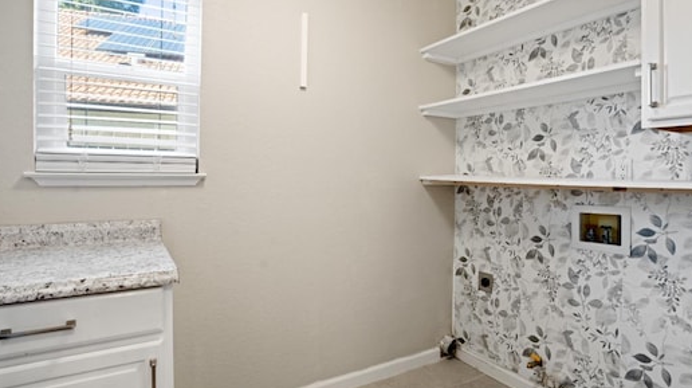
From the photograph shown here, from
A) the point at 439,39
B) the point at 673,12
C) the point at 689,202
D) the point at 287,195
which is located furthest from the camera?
the point at 439,39

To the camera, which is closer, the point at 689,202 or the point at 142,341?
the point at 142,341

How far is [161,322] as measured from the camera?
1.20m

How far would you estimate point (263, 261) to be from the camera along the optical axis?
194 centimetres

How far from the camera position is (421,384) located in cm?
222

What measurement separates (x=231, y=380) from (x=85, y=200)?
1.02 m

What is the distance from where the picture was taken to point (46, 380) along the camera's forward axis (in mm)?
1079

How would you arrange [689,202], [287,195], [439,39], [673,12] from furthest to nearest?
[439,39]
[287,195]
[689,202]
[673,12]

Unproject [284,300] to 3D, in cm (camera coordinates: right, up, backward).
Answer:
(-30, -53, -200)

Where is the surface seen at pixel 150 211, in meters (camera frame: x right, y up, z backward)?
(-0.82, -0.07, -1.70)

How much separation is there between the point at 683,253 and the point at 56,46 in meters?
2.56

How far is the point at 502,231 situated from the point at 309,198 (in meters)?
1.13

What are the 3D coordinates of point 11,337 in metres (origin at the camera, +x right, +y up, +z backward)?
(-0.83, -0.35, -1.03)

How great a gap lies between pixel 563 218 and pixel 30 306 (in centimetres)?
208

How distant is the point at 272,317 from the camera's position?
6.47 feet

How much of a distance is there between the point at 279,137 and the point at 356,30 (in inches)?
30.0

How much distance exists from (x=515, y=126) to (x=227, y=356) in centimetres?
190

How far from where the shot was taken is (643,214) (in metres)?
1.58

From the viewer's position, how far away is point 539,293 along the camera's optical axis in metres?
2.01

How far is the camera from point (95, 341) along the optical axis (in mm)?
1121

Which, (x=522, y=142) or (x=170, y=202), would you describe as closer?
(x=170, y=202)

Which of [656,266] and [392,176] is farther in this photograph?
[392,176]

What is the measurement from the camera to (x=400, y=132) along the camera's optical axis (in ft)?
7.55
